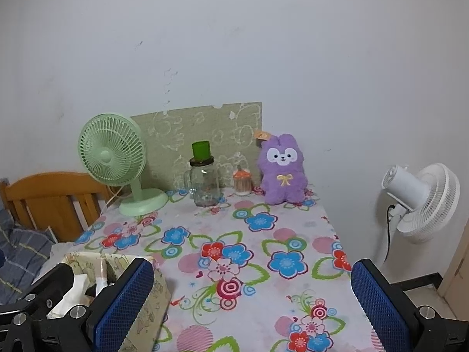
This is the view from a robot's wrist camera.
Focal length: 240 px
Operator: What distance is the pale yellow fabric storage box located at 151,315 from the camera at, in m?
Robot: Approximately 0.299 metres.
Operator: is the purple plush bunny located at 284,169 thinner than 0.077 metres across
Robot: No.
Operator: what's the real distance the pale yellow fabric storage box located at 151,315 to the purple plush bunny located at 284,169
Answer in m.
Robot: Approximately 0.518 metres.
